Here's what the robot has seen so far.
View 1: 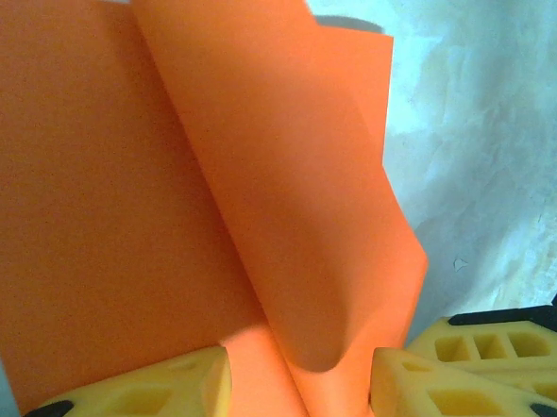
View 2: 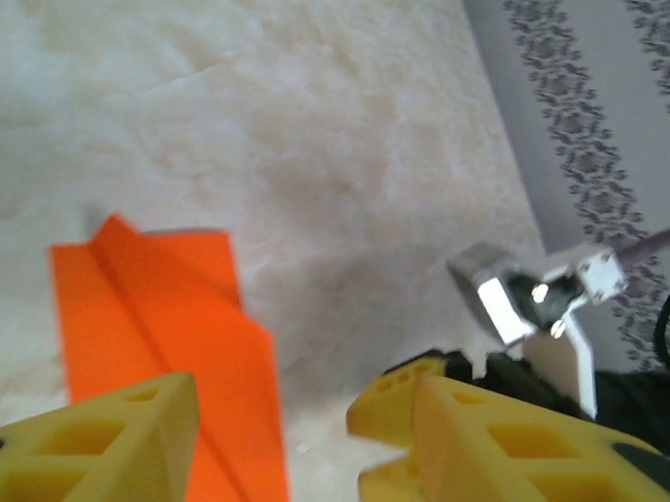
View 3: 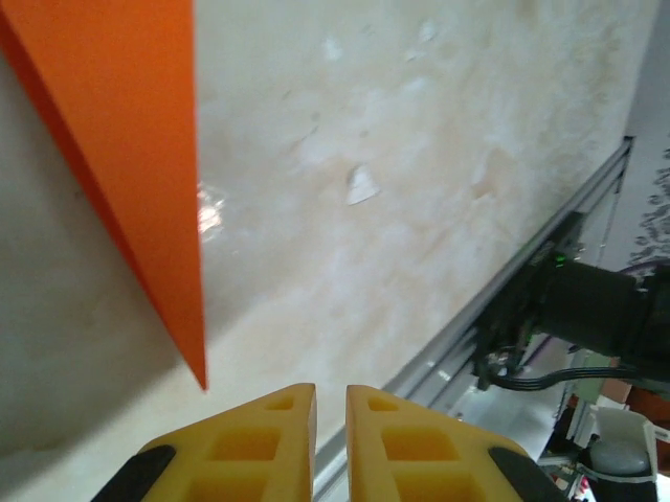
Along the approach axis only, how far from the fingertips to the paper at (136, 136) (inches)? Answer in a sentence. The paper at (136, 136) lies ahead of the gripper tips, along the gripper axis, by 0.3 in.
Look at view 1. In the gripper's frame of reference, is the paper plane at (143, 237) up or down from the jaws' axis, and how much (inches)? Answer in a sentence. On the wrist cam picture, the paper plane at (143, 237) is away from where the fingers aim, vertically, by 1.5 in up.
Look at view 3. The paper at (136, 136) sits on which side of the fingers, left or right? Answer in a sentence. For alignment with the paper at (136, 136), the direction of travel is left.
